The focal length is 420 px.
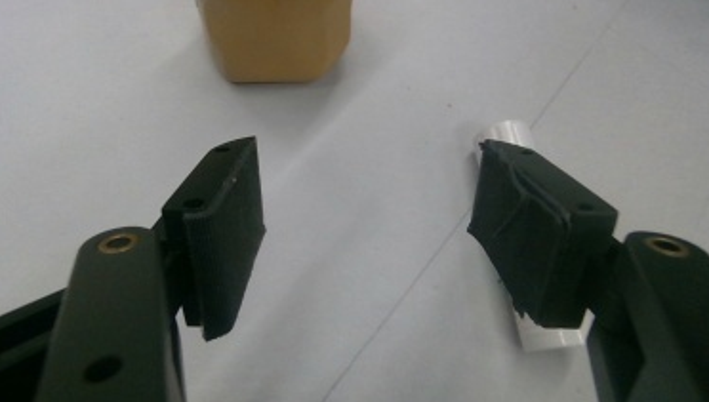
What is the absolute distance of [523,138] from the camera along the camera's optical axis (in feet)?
0.611

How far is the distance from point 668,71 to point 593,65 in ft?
0.161

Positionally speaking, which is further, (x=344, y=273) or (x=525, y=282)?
(x=344, y=273)

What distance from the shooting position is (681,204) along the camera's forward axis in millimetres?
212

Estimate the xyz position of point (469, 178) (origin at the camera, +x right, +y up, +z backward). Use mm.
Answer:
(55, 11, -202)

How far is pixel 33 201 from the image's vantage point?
16.5 cm

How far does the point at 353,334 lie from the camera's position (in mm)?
162

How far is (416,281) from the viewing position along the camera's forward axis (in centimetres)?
17.6

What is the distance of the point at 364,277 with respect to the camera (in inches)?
6.81

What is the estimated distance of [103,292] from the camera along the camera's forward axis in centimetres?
6.3

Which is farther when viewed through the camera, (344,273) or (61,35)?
(61,35)

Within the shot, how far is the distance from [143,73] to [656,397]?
0.221m

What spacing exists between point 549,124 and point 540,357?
0.119 m

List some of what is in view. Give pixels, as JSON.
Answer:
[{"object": "white tube", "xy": [509, 132]}]

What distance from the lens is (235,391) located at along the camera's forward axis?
5.80 inches

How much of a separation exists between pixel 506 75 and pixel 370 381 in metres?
0.175

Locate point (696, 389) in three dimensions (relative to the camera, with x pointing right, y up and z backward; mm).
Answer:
(43, -24, -52)

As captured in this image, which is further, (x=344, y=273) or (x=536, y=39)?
(x=536, y=39)
